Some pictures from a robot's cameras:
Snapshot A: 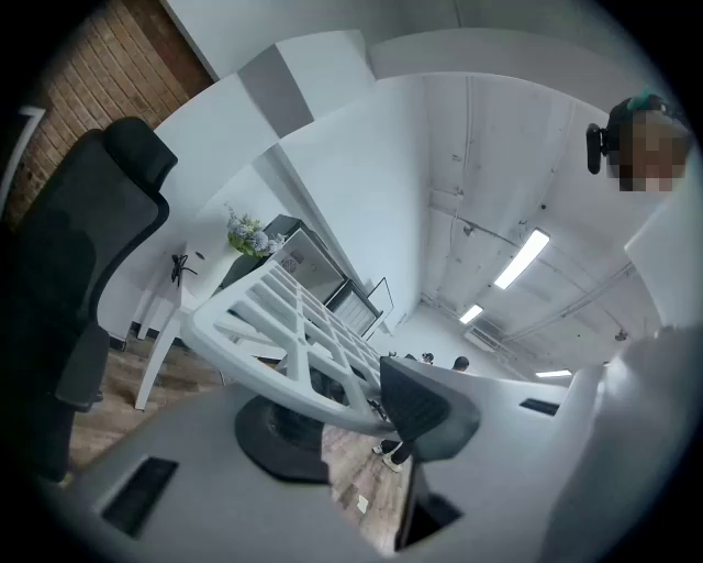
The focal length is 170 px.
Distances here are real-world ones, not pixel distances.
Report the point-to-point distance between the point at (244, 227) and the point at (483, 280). About 3.15 metres
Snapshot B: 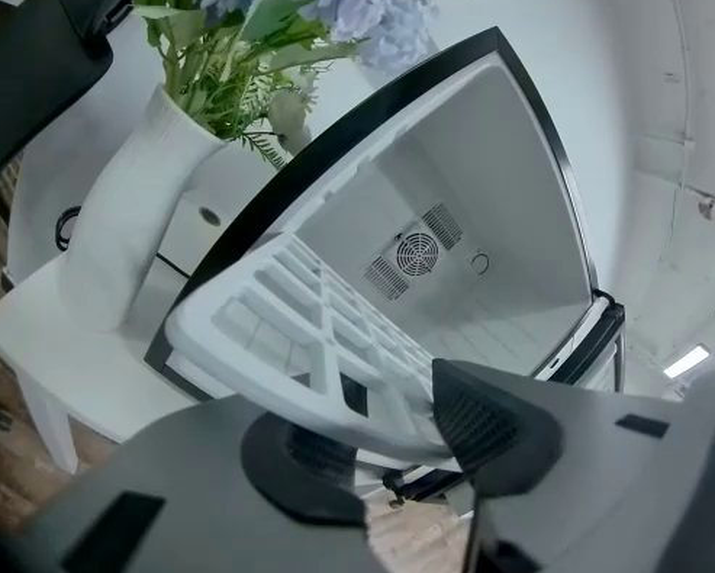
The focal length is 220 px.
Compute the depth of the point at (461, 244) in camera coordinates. About 0.37 metres
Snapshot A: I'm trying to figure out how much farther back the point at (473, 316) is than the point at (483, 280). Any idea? About 0.52 metres
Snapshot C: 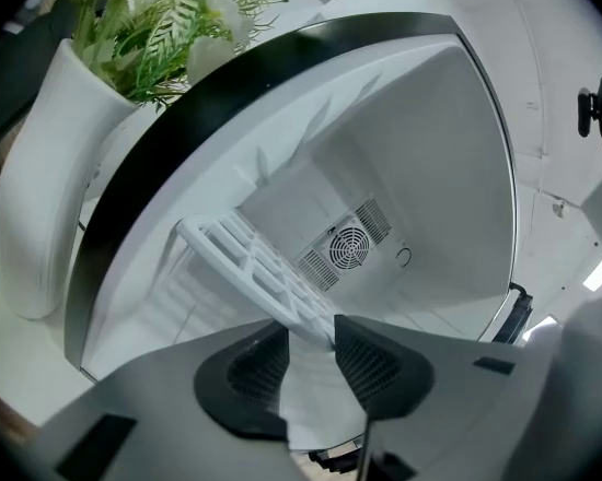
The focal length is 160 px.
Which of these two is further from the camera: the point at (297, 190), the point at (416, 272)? The point at (416, 272)
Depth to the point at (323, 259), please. About 0.29 metres
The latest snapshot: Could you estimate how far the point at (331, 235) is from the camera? About 0.28 metres
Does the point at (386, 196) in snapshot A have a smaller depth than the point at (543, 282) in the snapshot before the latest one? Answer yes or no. No
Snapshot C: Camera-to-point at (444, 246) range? About 0.24 metres
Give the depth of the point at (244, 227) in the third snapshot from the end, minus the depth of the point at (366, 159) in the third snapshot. 0.18 metres
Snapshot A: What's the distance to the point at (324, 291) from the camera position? About 0.86 metres
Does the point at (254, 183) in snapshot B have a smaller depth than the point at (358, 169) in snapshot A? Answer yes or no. Yes
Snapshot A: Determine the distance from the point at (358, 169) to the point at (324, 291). About 0.91 metres
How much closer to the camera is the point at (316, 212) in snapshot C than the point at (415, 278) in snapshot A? 2.84 metres
